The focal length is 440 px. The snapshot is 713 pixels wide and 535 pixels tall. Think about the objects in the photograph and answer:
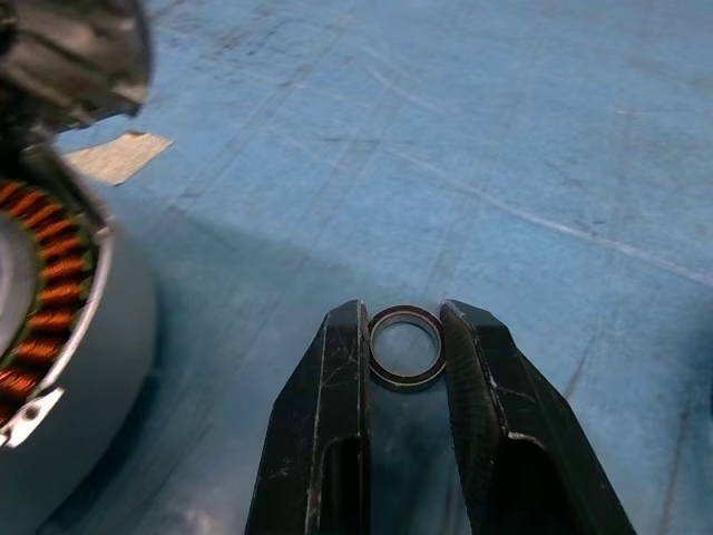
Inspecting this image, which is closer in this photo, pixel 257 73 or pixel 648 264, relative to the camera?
pixel 648 264

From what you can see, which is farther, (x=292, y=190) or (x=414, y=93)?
(x=414, y=93)

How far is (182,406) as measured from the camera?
99 mm

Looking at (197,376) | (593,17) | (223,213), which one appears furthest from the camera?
(593,17)

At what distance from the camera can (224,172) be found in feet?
0.455

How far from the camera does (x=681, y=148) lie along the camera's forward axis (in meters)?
0.149

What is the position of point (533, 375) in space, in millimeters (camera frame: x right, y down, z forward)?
(29, 17, 71)

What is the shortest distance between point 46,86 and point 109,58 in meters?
0.020

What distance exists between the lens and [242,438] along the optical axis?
0.096 m

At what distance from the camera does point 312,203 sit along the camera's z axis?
5.20 inches

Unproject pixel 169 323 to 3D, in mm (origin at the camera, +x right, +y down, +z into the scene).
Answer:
(-46, 14, 110)

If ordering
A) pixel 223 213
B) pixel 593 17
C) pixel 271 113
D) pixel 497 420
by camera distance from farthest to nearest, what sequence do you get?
pixel 593 17 > pixel 271 113 > pixel 223 213 > pixel 497 420

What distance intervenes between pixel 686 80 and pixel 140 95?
20.4 cm

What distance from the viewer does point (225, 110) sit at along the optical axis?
156 millimetres

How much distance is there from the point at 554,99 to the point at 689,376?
4.27 inches

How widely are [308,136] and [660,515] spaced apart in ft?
0.446

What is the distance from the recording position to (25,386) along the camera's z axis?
0.239ft

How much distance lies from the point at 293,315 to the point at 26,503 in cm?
6.2

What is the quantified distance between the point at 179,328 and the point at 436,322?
63mm

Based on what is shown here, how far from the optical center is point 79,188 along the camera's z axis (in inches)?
3.68

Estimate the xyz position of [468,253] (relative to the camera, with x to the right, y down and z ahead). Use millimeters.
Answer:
(32, -4, 122)

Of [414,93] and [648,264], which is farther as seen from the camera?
[414,93]

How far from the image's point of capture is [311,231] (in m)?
0.126
